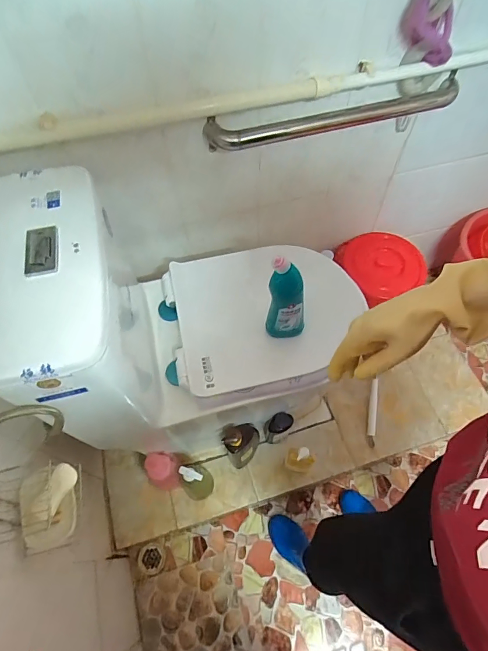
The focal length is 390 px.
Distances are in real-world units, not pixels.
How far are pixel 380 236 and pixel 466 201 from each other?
33.1 centimetres

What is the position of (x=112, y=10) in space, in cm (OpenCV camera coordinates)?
(-20.4, -48.8, 60.0)

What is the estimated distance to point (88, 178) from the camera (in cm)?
64.4

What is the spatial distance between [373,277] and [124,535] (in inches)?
41.32

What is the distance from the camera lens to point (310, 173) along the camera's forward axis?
1.022 metres

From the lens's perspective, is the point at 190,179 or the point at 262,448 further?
the point at 262,448

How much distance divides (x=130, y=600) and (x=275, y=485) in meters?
0.521

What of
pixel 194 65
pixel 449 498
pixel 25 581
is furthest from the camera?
pixel 194 65

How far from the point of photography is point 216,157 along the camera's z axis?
2.933ft

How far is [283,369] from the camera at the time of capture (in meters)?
0.971

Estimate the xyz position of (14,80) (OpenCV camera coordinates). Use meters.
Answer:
(-0.376, -0.403, 0.637)

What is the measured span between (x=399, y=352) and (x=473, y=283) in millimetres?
102

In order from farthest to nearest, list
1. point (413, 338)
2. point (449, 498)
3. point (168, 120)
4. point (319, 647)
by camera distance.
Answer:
point (319, 647) → point (168, 120) → point (413, 338) → point (449, 498)

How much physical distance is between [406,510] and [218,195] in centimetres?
83.3

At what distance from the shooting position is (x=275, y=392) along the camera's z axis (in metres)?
0.852

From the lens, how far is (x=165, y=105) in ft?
2.390

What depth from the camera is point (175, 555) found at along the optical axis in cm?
115.9

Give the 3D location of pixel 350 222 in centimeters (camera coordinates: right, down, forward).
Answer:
(35.2, -33.9, 127.9)

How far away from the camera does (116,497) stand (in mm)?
1088

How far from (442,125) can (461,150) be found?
0.154 meters

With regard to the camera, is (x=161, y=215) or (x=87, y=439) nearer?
(x=87, y=439)

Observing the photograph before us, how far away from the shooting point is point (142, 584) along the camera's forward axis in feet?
3.697
